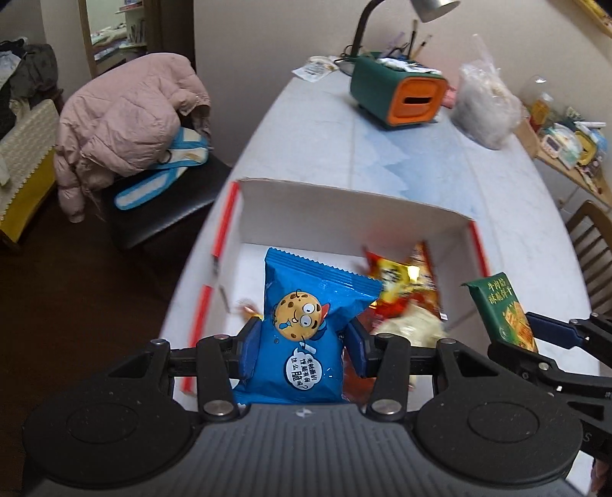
> From the camera, how far is the point at [529, 218] (centimetres)? Number only.
49.0
> Roughly how far is the point at [485, 285] from the point at [334, 235] in the actual scene (centimetres)? Number only.
19.5
> Nearer to camera: the point at [438, 38], or the point at [164, 347]?
point at [164, 347]
> Can you estimate how far the point at [297, 273] is from the point at [529, 218] (centimetres)? Number only.
62.2
